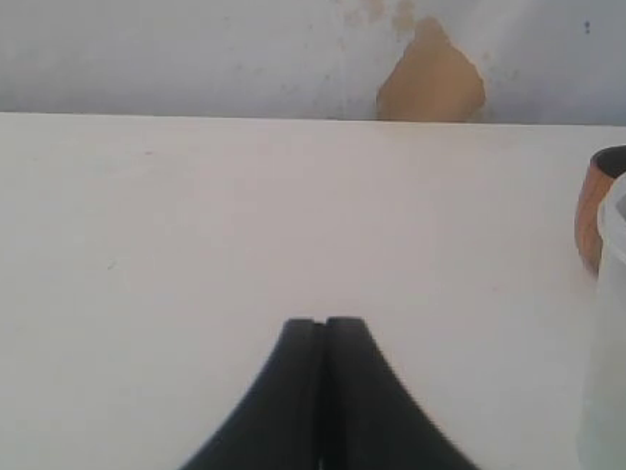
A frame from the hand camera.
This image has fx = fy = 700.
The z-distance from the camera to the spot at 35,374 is 40.1 cm.
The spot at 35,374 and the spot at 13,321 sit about 5.8 cm from each other.
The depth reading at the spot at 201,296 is 46.2 cm.
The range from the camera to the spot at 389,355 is 41.0 cm.
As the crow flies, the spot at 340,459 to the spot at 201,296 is 38.1 cm.
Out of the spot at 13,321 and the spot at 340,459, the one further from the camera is the spot at 13,321.
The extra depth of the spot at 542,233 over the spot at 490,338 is 10.4 cm.
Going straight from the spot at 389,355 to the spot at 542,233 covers 18.5 cm.
